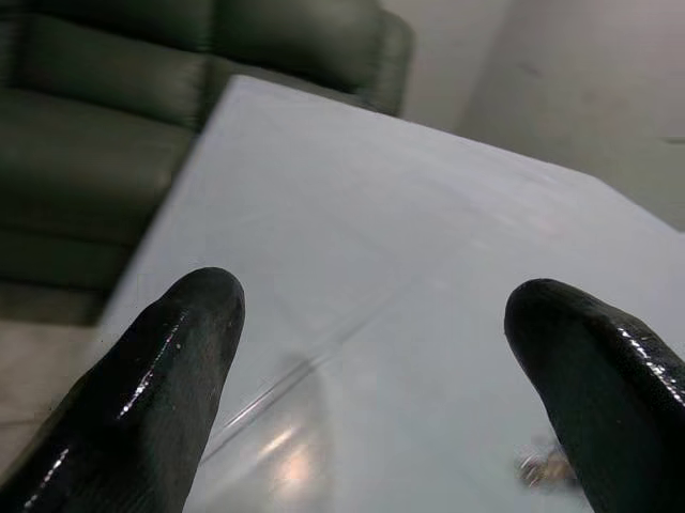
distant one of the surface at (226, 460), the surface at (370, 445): the surface at (370, 445)
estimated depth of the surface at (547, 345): 8.8 centimeters
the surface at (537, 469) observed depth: 18.2 centimeters
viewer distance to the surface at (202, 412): 7.9 centimeters
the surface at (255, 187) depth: 34.3 centimeters
